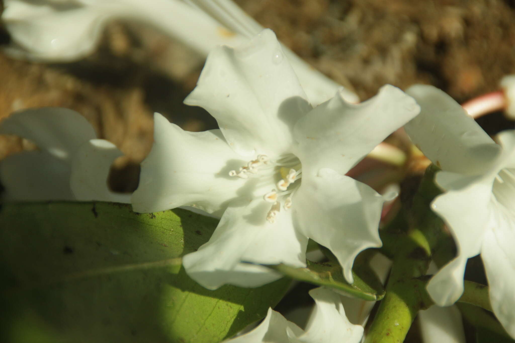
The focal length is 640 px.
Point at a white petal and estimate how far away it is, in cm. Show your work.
Pixel: (252, 96)
Endpoints: (230, 48), (278, 155)
Size in pixels = √((278 - 230)² + (155 - 48)²) = 117 px
True size ≈ 2.8 cm
Distance = focal length · true size / size in pixels = 640 · 2.8 / 117 = 15.3 cm
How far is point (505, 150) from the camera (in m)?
0.13
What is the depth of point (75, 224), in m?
0.15
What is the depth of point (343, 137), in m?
0.14
